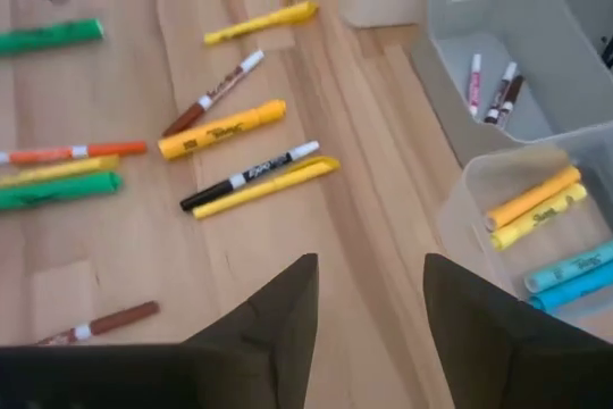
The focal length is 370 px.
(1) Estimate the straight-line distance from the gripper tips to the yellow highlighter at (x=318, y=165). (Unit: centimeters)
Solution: Distance is 24.4 cm.
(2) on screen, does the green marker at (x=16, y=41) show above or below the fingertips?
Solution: In the photo, the green marker at (x=16, y=41) is above the fingertips.
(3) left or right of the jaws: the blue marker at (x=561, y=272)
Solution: Going by the photo, right.
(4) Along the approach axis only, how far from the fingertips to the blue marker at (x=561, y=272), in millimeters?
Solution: It's 189 mm.
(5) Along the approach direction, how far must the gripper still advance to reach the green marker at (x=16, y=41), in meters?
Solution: Close to 0.282 m.
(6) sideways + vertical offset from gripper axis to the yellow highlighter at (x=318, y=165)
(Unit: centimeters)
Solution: It's 3.1 cm to the left and 2.9 cm down.
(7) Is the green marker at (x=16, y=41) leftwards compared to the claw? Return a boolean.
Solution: true
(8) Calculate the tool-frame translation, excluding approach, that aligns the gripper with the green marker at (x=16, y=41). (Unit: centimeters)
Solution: To line the gripper up with the green marker at (x=16, y=41) in its own frame, it should move 31.7 cm to the left and 8.1 cm up.
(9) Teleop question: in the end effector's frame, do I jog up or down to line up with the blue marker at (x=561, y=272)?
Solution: In the gripper's own frame, pointing straight at the blue marker at (x=561, y=272) requires the gripper to move down.
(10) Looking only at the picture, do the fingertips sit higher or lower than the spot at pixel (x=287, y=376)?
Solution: In the picture, the fingertips appear higher than the spot at pixel (x=287, y=376).
